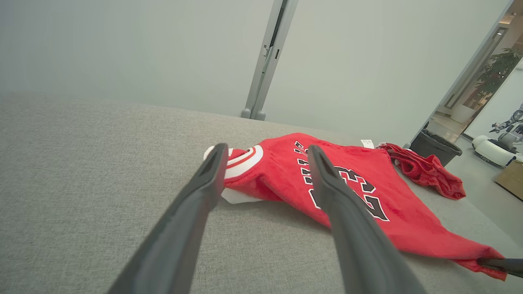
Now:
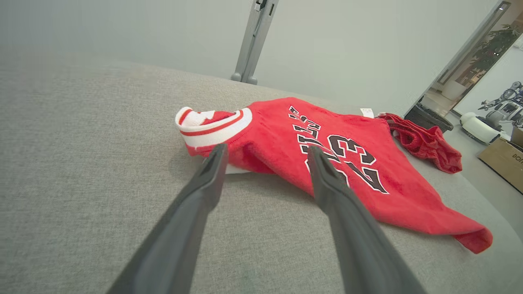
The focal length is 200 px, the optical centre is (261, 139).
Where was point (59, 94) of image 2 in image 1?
[105, 137]
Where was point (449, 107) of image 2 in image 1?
[460, 130]
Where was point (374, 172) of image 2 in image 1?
[375, 199]
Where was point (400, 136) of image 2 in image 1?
[401, 165]
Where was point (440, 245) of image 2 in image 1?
[442, 269]
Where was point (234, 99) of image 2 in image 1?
[246, 136]
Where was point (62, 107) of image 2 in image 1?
[109, 148]
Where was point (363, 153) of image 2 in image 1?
[364, 182]
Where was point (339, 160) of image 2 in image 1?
hidden
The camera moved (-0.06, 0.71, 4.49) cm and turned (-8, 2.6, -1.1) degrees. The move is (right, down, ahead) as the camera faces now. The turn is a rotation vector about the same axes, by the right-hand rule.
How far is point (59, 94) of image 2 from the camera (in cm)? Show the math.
Match in image 1: (105, 137)
Lens distortion: too large to triangulate
Estimated depth ≈ 21.9 cm
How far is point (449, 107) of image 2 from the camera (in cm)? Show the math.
Match in image 1: (460, 130)
Lens distortion: too large to triangulate
Estimated depth ≈ 345.4 cm
